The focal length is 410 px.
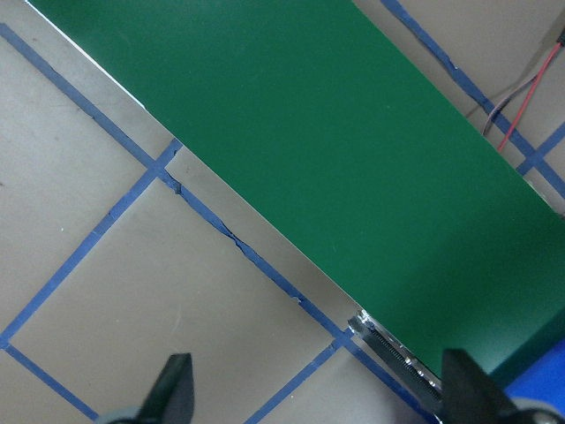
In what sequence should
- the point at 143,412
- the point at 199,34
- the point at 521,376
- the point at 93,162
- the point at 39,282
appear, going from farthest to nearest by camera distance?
1. the point at 39,282
2. the point at 93,162
3. the point at 521,376
4. the point at 199,34
5. the point at 143,412

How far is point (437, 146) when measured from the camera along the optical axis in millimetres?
288

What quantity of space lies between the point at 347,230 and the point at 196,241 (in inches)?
5.95

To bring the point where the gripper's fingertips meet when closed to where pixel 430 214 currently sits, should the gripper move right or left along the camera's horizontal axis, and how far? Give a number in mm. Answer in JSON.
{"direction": "right", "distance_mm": 94}

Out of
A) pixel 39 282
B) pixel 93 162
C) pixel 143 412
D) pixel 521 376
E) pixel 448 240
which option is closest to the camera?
pixel 143 412

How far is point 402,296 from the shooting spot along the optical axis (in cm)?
31.1

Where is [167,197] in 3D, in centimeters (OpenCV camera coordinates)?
(-10.7, -1.3, 37.4)

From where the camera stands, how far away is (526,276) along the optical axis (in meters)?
0.306

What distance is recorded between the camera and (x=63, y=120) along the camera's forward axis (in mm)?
362

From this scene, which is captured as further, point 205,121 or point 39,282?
point 39,282

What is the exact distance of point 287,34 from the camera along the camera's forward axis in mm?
278

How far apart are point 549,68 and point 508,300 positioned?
7.82 inches

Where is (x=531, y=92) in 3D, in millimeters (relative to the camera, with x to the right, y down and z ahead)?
(208, -101, 345)

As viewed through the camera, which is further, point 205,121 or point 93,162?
point 93,162

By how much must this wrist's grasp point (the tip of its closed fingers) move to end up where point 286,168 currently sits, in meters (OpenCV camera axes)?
(-0.010, -0.089, 0.135)

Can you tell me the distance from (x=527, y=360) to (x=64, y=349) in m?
0.419

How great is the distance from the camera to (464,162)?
0.950 feet

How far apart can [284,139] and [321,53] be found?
0.206 ft

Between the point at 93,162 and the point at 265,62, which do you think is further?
the point at 93,162

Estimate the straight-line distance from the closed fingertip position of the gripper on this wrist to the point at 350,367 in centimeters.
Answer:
26.7

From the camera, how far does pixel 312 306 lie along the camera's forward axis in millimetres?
391

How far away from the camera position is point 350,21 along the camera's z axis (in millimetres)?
274

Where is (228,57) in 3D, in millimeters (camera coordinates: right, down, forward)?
(-38, -106, 281)

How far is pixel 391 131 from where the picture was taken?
288mm

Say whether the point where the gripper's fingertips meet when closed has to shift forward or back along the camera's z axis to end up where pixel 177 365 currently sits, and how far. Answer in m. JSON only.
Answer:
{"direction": "back", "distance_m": 0.026}

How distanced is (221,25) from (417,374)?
305 millimetres

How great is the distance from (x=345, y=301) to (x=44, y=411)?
33.1cm
